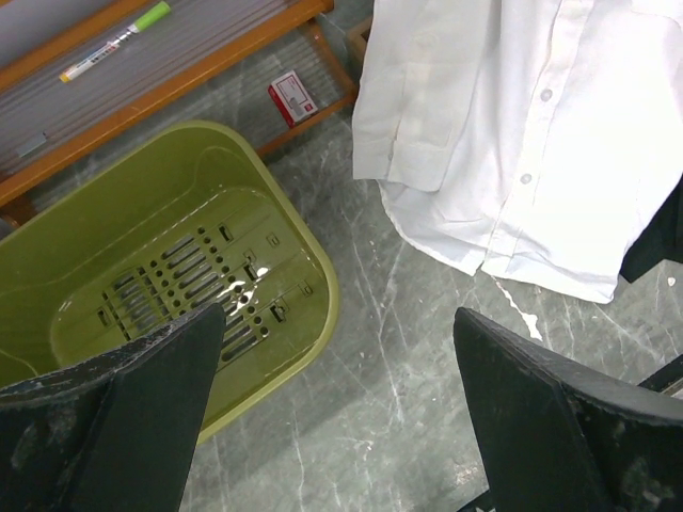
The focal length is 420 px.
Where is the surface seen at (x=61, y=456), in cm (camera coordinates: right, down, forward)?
(-4.6, 3.2, 6.7)

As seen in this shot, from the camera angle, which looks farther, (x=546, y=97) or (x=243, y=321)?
(x=243, y=321)

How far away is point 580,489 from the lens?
0.072m

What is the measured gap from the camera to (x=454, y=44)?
396 mm

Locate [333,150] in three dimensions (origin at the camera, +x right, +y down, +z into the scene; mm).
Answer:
(-9, -149, 578)

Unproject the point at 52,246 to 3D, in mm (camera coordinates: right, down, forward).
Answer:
(-325, -14, 467)

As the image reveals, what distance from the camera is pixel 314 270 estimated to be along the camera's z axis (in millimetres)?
529

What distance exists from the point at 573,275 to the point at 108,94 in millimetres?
557

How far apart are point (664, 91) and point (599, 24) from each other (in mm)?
94

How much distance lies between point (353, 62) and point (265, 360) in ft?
1.379

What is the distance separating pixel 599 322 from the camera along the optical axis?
507mm

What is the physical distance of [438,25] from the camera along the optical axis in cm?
38.7

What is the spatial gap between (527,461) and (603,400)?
31 mm

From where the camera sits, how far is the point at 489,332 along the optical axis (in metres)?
0.113

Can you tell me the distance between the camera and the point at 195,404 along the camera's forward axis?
122mm

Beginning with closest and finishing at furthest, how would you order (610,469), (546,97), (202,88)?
(610,469) < (546,97) < (202,88)

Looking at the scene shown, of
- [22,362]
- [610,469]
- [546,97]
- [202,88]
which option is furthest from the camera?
[202,88]

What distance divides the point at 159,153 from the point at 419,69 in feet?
0.926

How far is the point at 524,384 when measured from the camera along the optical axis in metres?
0.091

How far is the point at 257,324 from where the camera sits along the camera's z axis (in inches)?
20.82

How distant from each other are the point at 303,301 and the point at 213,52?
0.990ft

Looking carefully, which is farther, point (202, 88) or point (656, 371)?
point (202, 88)

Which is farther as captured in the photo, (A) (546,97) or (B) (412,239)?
(B) (412,239)
